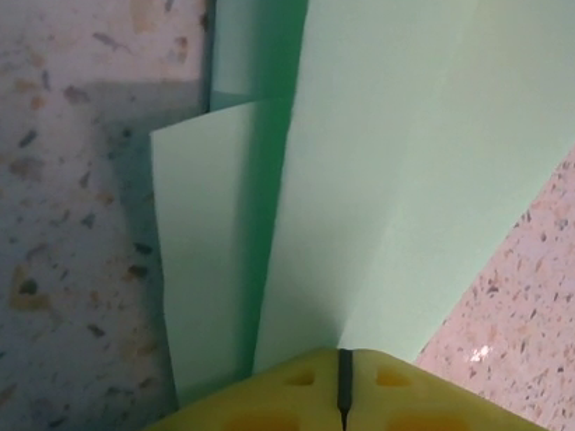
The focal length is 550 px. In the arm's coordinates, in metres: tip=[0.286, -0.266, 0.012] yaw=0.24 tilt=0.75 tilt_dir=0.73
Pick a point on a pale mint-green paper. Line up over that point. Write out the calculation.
Pale mint-green paper: pixel (445, 67)
Where the gripper would land: (334, 372)
Error right in the picture ≈ 0.021 m
Error up in the picture ≈ 0.052 m
Picture right, in the arm's axes = (cos(yaw), sin(yaw)) = (cos(0.24), sin(0.24)) = (0.971, 0.238)
Picture up, in the arm's axes = (-sin(yaw), cos(yaw)) = (-0.238, 0.971)
Move = error right × picture right + error up × picture up = 0.021 × (0.971, 0.238) + 0.052 × (-0.238, 0.971) = (0.008, 0.055) m
New position = tip + move = (0.286, -0.266) + (0.008, 0.055) = (0.294, -0.211) m
Distance to move = √(0.008² + 0.055²) = 0.056 m
Lined up before moving (within 0.02 m)? 0.056 ≥ 0.02, so no
